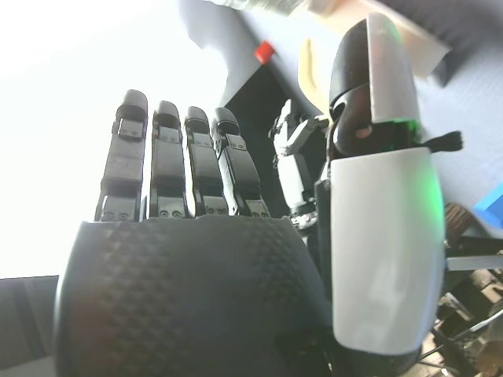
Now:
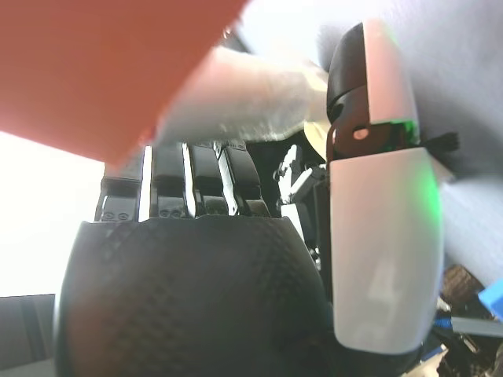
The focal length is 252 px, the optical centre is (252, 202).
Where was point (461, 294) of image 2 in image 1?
[456, 227]
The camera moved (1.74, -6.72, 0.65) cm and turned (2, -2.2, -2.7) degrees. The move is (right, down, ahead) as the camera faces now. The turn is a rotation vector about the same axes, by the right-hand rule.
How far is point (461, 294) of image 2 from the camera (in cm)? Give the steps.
Same point in image 1: (456, 227)
Lens distortion: too large to triangulate
Depth: about 34.6 cm
